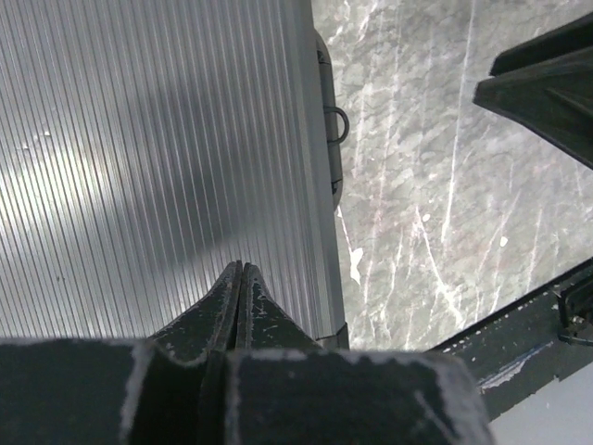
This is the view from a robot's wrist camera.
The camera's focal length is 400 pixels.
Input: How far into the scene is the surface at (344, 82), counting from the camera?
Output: About 33.0 centimeters
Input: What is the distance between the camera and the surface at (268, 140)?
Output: About 20.7 centimeters
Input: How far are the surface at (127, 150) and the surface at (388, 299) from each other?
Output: About 28.2 centimeters
